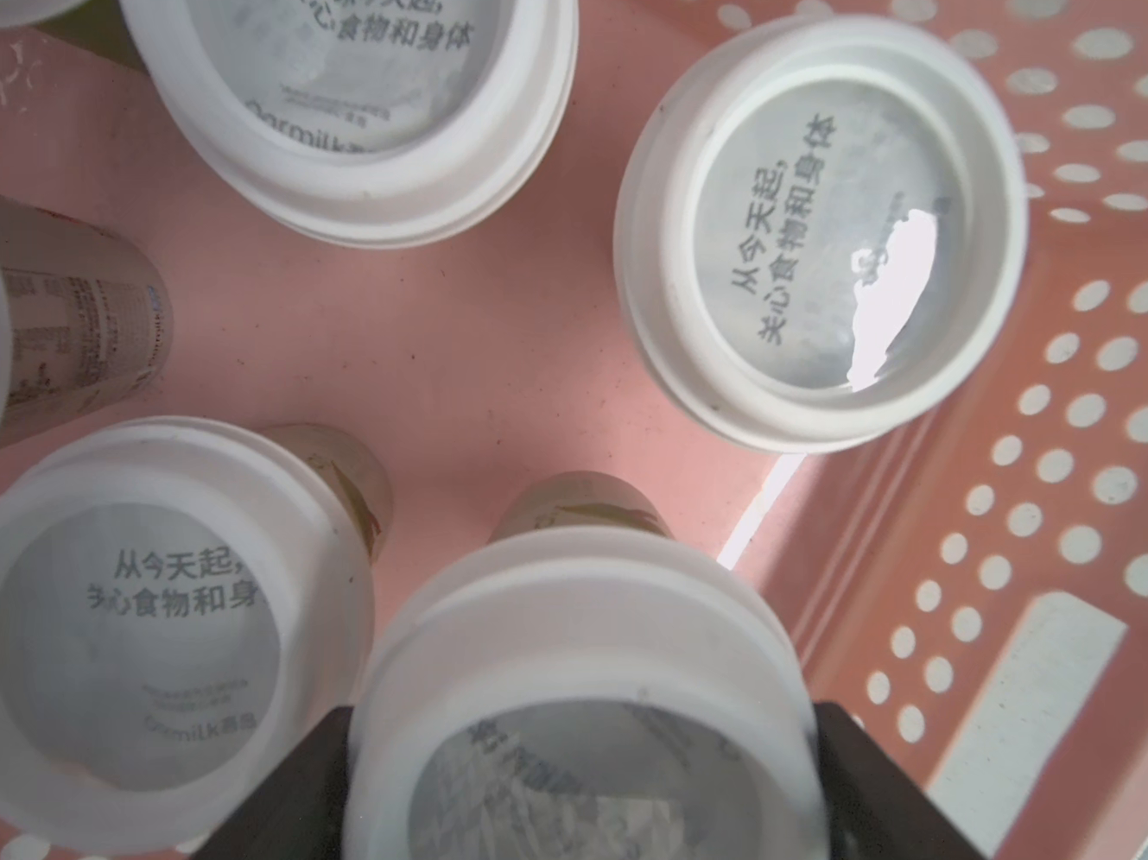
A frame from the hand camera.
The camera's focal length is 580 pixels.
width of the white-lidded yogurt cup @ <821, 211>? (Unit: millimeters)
71mm
